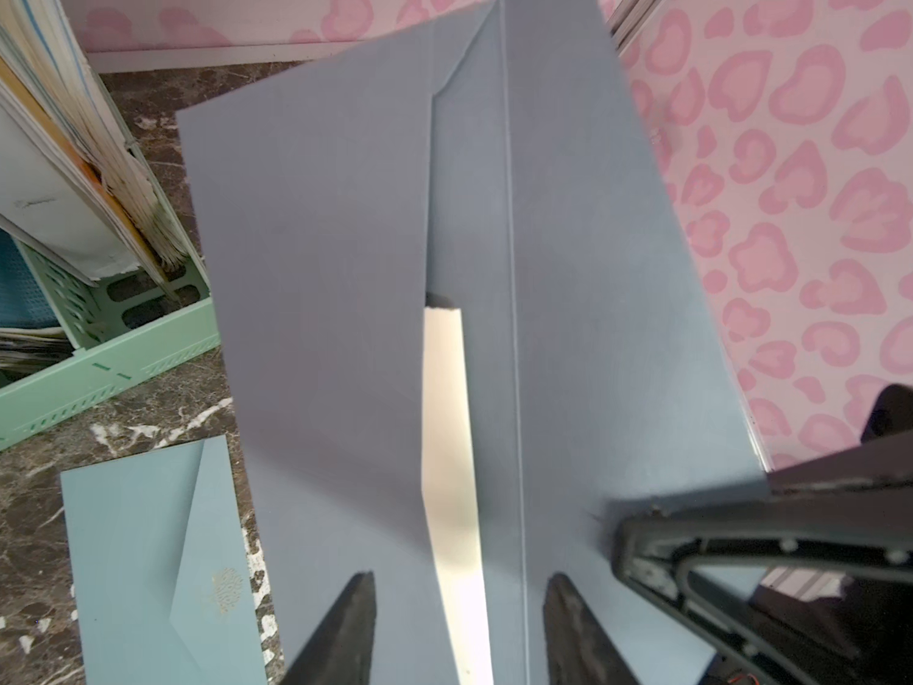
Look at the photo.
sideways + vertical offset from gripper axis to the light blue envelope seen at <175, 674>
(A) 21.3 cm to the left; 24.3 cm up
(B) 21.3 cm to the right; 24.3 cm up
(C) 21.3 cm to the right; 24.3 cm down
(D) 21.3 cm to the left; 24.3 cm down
D
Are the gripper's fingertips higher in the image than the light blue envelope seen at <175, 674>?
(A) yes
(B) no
A
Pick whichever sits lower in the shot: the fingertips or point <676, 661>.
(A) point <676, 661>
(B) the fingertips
A
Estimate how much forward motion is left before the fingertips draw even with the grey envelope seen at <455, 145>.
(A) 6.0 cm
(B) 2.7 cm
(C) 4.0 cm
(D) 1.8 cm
C
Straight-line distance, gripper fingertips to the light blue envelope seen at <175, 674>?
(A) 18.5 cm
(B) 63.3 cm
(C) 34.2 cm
C
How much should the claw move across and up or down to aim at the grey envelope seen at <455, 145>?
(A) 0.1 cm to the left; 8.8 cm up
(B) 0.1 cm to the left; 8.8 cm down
A
